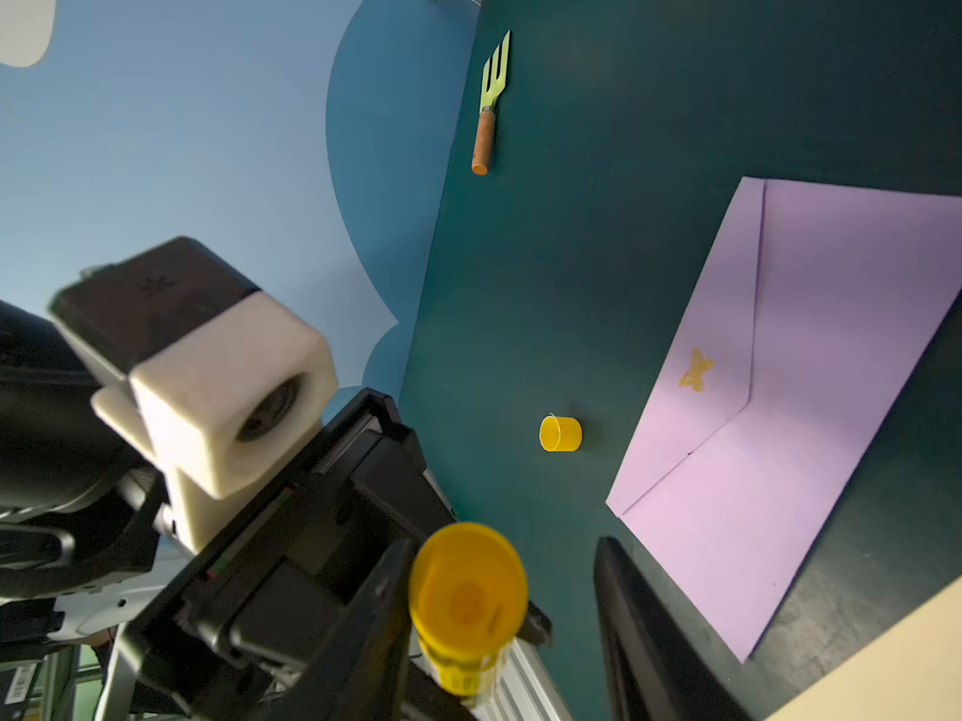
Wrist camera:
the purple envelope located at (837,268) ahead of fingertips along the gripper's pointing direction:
13.0 centimeters
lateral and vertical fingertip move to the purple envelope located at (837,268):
16.1 centimeters to the right, then 2.8 centimeters up
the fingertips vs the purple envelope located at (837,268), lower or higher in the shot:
lower
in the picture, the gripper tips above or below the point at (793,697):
above
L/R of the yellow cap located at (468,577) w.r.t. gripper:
left
